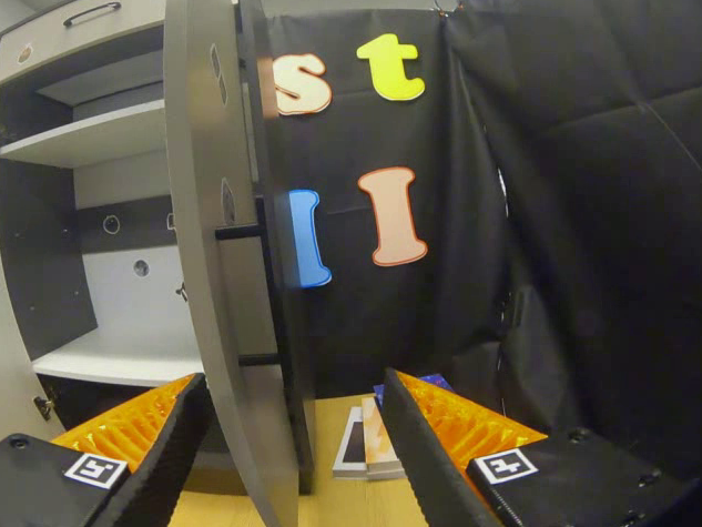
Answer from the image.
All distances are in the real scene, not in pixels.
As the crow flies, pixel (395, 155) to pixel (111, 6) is 83.5 cm.
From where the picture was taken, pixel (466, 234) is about 102.3 cm away.
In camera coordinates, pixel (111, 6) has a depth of 31.6 cm.
